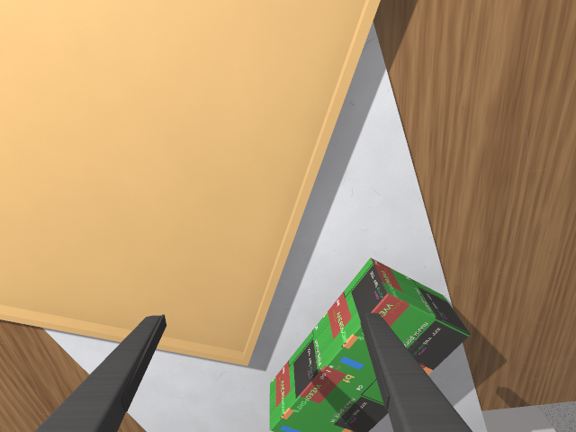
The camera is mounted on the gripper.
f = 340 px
State the up/down offset of the spot at (x=45, y=116) from the gripper's pointing line in the end effector's frame. (Unit: m) No need to be exact.
up 0.07 meters
Where is the tray at (x=163, y=158) left-right relative to the gripper fingers, and how far in m? No need to be exact.
left 0.06 meters
What about the box at (x=340, y=356), within 0.24 meters of the jaw tips? Answer yes or no.
yes
Find: distance between gripper tips and the spot at (x=538, y=238). (Unit: m) No need to be exact.
0.20 meters
how much do we shift the wrist sideways to center the fingers on the spot at (x=45, y=116)
(Unit: m) No need to be exact.
left 0.12 meters
